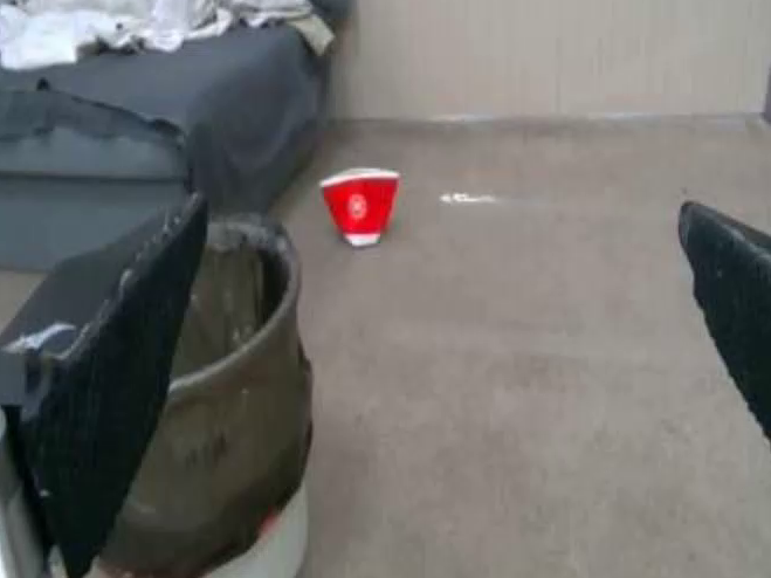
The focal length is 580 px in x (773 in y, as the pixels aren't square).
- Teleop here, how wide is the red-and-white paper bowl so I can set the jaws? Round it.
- 12 centimetres.
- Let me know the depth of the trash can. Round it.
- 47 centimetres.
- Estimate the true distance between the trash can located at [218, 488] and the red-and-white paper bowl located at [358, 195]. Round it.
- 67 centimetres.
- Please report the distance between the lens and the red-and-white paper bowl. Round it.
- 111 centimetres.
